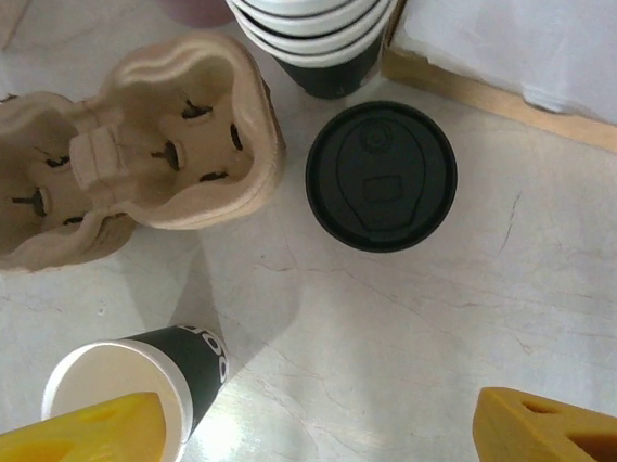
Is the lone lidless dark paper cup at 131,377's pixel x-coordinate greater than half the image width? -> No.
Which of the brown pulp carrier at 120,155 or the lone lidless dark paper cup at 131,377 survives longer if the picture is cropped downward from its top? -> The lone lidless dark paper cup.
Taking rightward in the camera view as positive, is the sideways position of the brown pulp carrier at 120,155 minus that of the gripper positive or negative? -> Negative.
